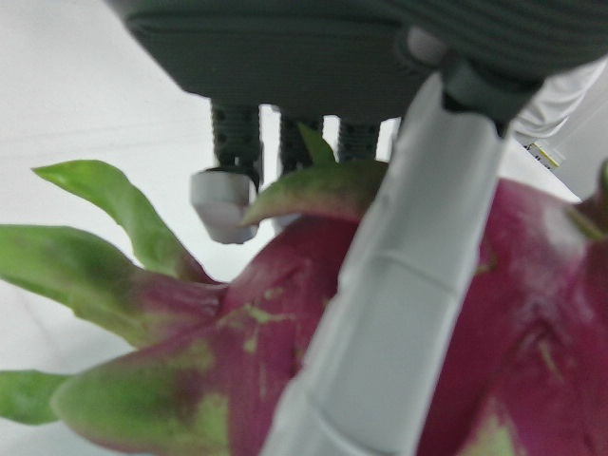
Tell me the distance between the camera and the fruit @ (275, 323). Report lengths in cm. No need to be exact. -> 9 centimetres
What's the depth to pixel (531, 368)? Report lengths in cm. No need to be exact. -> 8 centimetres
Need the closer of pixel (48, 73) and pixel (377, 378) to the camera. -> pixel (377, 378)
